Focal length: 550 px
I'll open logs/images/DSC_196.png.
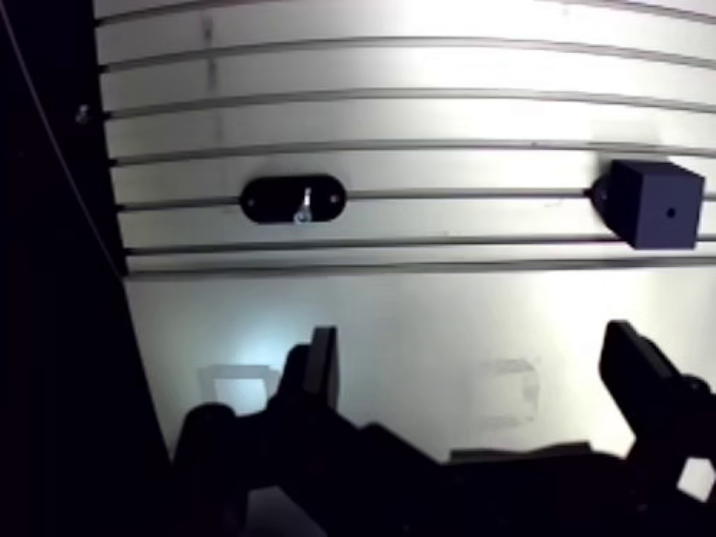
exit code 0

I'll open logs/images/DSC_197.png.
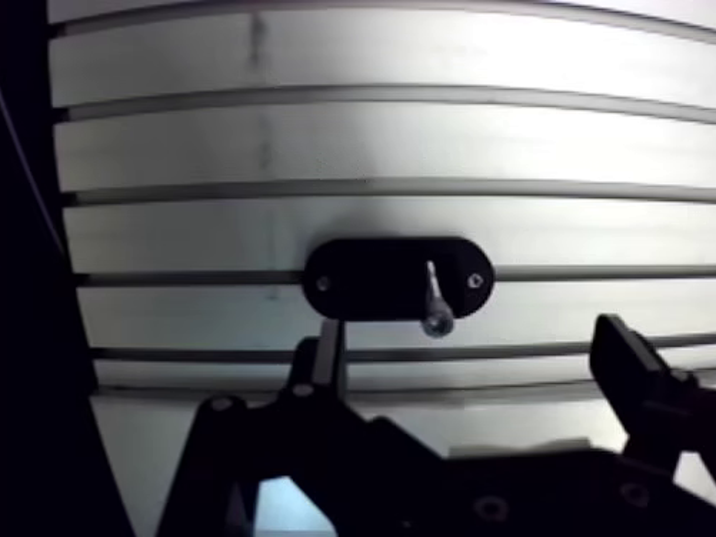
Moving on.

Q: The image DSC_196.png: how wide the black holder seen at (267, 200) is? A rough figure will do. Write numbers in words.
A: Four centimetres.
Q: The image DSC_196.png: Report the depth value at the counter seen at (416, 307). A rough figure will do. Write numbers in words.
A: Fifty-seven centimetres.
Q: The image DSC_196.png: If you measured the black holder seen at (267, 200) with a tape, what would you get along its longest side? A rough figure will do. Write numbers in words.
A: Eleven centimetres.
